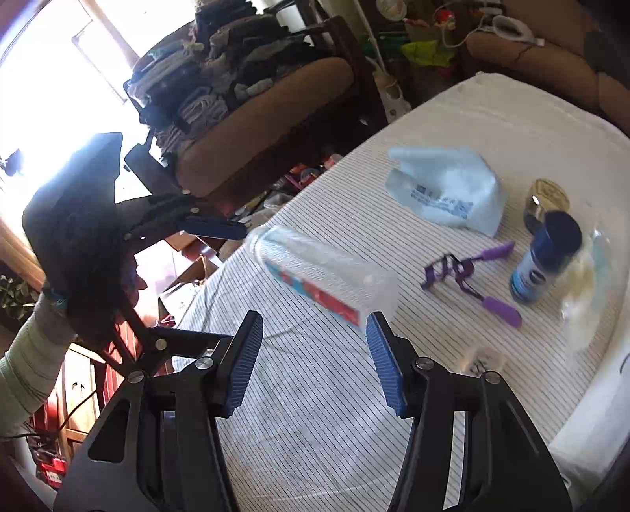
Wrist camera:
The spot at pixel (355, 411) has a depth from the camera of 165 mm.
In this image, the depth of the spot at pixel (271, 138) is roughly 692 mm.
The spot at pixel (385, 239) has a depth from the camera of 239 mm.
